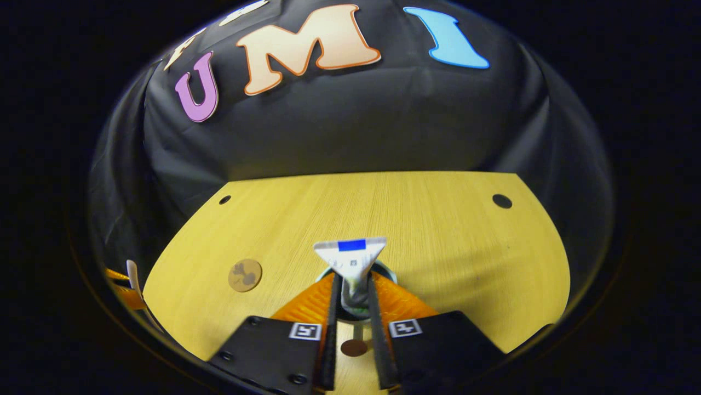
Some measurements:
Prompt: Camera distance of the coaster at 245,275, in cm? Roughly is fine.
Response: 26 centimeters

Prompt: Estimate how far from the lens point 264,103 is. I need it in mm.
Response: 376 millimeters

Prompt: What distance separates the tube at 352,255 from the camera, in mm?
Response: 110 millimeters

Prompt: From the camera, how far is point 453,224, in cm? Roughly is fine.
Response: 29 centimeters

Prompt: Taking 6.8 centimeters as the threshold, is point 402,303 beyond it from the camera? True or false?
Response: true

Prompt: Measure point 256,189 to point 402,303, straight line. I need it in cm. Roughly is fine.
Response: 61 centimeters

